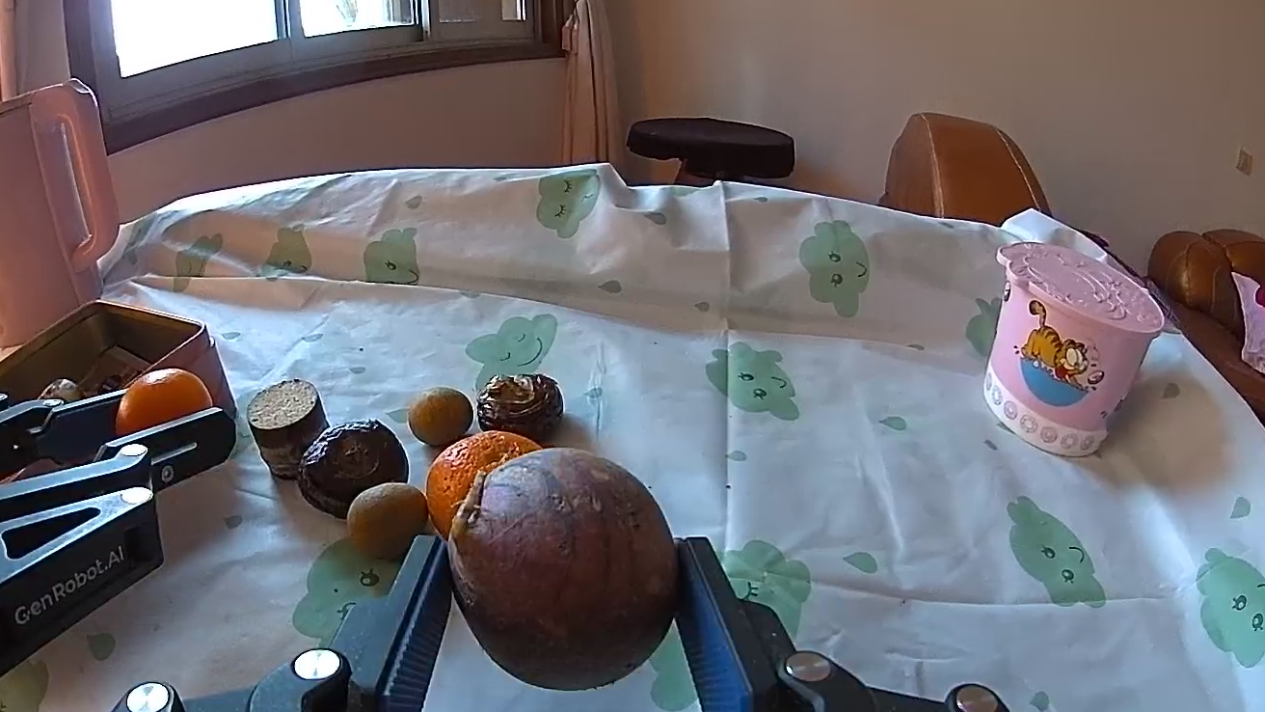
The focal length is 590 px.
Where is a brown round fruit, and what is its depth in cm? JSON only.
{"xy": [563, 565], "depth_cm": 9.7}
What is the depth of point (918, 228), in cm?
32.5
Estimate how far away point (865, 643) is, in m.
0.157
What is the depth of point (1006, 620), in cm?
15.4
